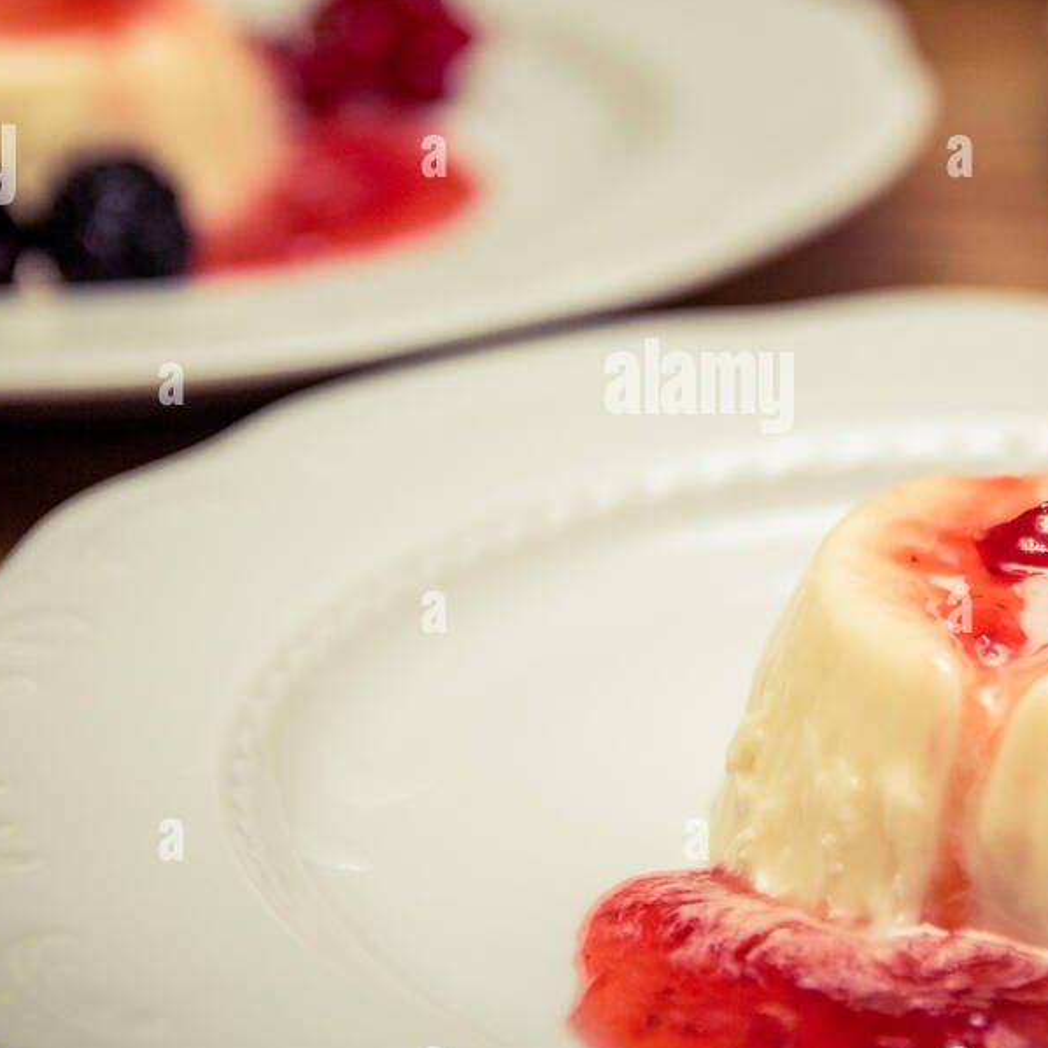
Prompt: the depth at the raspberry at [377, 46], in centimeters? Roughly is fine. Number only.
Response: 57

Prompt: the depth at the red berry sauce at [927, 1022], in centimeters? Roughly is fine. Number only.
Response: 34

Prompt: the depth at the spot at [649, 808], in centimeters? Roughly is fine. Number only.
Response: 38

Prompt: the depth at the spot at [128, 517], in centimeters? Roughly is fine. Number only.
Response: 40

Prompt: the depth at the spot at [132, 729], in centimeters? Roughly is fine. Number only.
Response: 37

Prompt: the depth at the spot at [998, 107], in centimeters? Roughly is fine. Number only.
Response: 57

